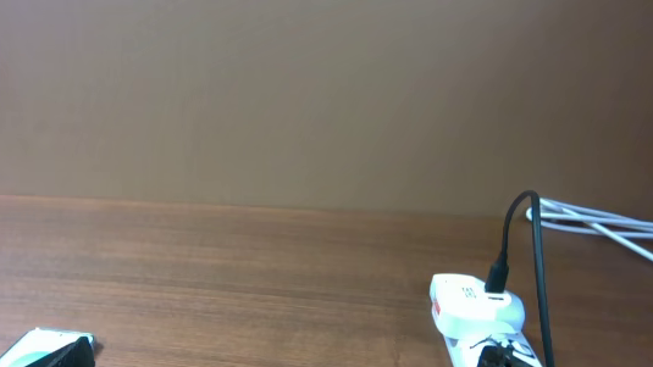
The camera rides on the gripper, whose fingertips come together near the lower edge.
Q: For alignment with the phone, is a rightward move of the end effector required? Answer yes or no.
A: No
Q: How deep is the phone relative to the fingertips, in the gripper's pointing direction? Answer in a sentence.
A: The phone lies ahead of the gripper tips, along the gripper axis, by 200 mm.
